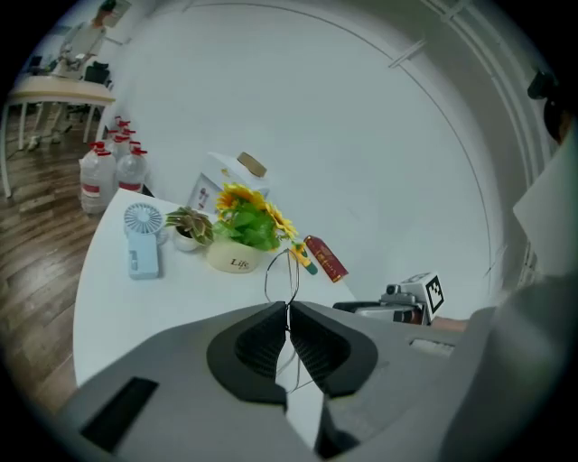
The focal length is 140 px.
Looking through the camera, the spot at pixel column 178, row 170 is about 88.3 cm away.
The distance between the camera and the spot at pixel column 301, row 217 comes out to 86.7 cm.
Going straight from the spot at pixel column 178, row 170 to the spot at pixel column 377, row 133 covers 148.1 cm.
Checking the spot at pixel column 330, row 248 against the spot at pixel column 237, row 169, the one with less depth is the spot at pixel column 237, row 169.
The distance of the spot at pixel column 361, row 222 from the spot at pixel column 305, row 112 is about 77.9 cm.
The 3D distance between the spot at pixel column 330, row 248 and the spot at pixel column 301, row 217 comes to 28.3 cm.
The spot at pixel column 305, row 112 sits 67.4 cm from the camera.
